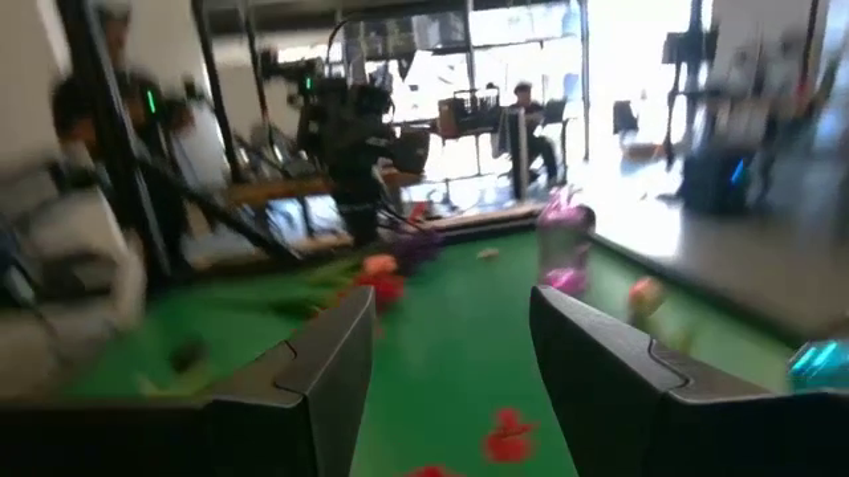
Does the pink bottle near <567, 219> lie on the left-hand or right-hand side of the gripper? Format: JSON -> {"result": "right"}
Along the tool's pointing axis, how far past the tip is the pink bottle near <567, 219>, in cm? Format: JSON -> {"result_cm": 40}
